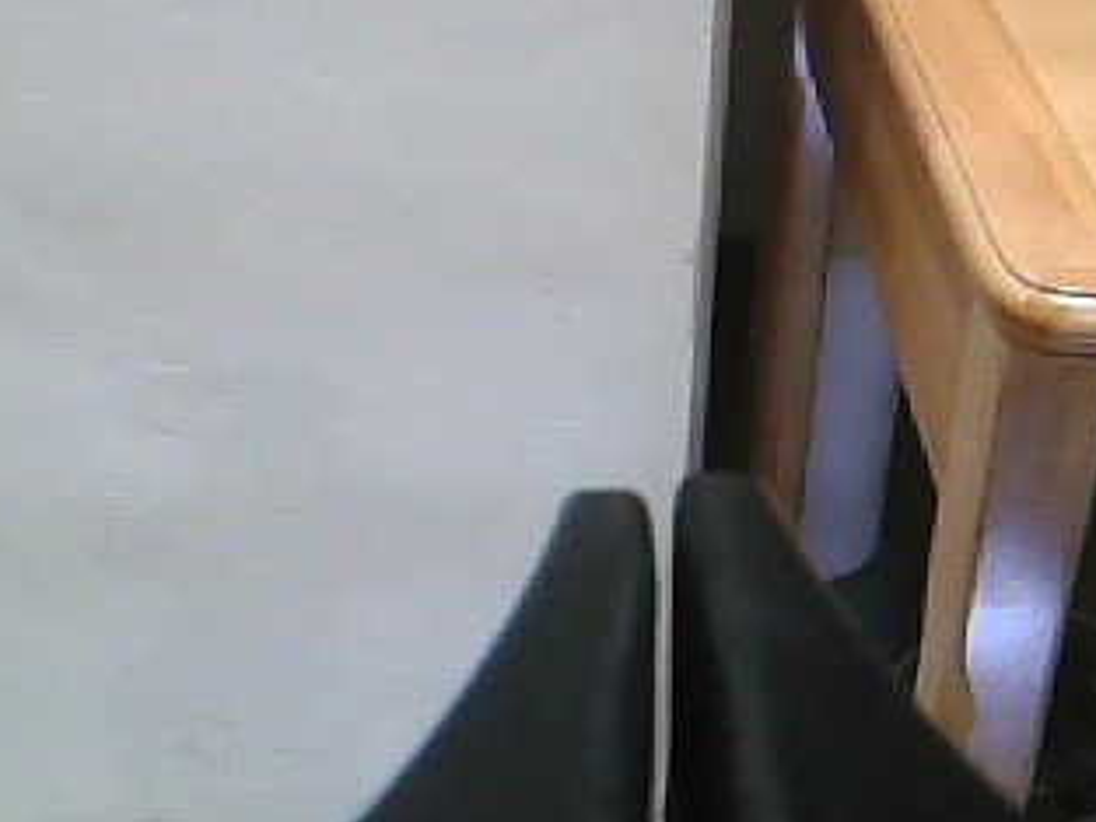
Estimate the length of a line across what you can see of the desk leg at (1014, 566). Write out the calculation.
Real size ≈ 4.9 cm
Opposite edges: (931, 548), (1068, 578)
Size in pixels = √((1068 − 931)² + (578 − 548)²) = 140 px
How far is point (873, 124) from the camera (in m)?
0.692
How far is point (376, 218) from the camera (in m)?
0.808
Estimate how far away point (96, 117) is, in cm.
77.3
